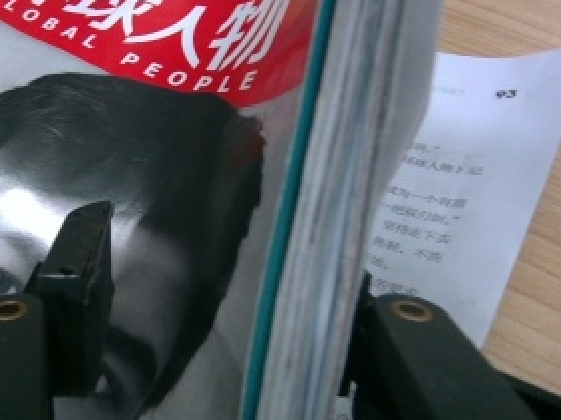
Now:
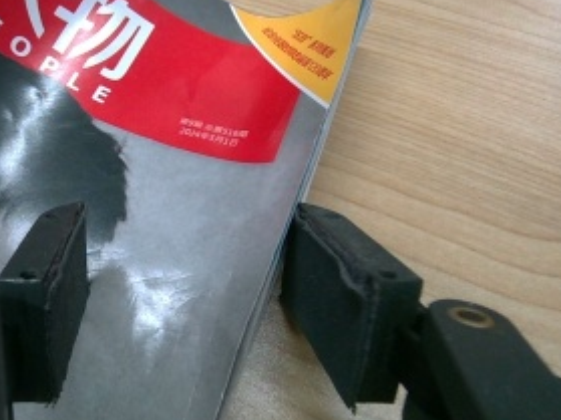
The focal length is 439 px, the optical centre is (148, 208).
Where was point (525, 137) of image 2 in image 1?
out of view
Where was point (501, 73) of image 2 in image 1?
out of view
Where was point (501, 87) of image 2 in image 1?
out of view
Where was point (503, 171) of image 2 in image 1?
out of view
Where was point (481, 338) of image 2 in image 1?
on the gripper
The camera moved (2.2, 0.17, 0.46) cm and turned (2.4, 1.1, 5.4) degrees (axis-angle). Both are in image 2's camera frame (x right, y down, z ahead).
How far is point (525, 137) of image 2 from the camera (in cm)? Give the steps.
Same point in image 1: out of view, so can't triangulate
Estimated depth ≈ 12.5 cm
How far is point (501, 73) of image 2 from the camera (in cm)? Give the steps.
Same point in image 1: out of view, so can't triangulate
Estimated depth ≈ 13.7 cm
